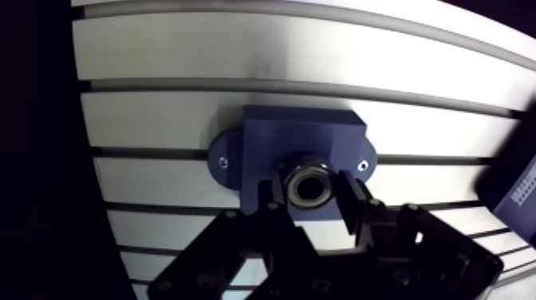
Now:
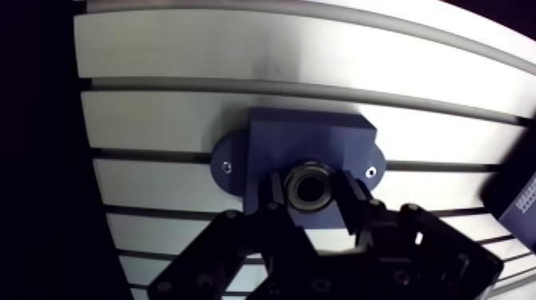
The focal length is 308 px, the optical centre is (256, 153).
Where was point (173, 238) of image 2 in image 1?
[173, 233]
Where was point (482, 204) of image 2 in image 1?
[476, 197]
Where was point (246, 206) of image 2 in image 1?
[243, 200]
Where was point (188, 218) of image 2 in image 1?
[187, 213]
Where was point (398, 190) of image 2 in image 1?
[391, 183]
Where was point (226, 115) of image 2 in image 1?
[220, 113]
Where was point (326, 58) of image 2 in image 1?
[316, 56]
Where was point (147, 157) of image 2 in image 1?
[145, 155]
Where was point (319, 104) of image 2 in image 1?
[310, 100]
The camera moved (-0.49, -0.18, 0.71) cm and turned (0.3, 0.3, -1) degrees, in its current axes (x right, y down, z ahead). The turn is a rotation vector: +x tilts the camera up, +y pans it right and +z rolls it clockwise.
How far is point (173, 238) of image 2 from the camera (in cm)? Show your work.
Match in image 1: (173, 233)
Lens distortion: small
With the camera's turn undone = (173, 233) rotated by (-0.3, -0.3, 1) degrees = (170, 233)
Parallax in y = 233 - 238 = -5 px, too small to triangulate
Depth by eye ≈ 23.5 cm
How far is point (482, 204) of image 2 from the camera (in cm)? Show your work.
Match in image 1: (476, 197)
Lens distortion: too large to triangulate
Depth by eye ≈ 24.4 cm
